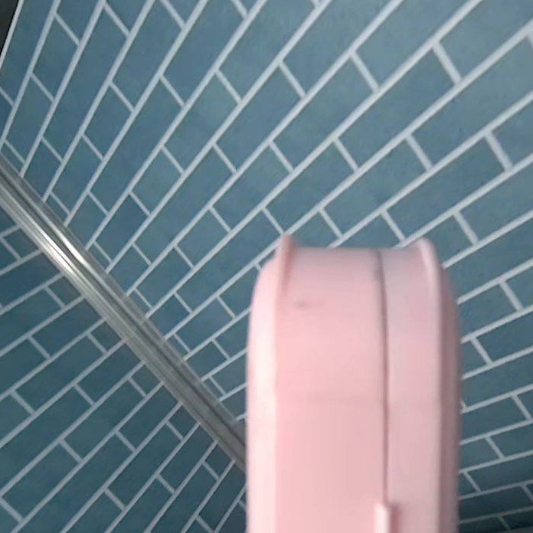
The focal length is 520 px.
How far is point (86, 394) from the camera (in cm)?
72.3
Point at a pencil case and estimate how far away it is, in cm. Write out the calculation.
Pixel: (351, 451)
Opposite edges: (247, 506), (456, 506)
Span in pixels = 456 - 247 = 209 px
Real span: about 2.9 cm
Distance = focal length * real span / span in pixels = 520 * 2.9 / 209 = 7.2 cm
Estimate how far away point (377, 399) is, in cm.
6.8
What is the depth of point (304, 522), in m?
0.07
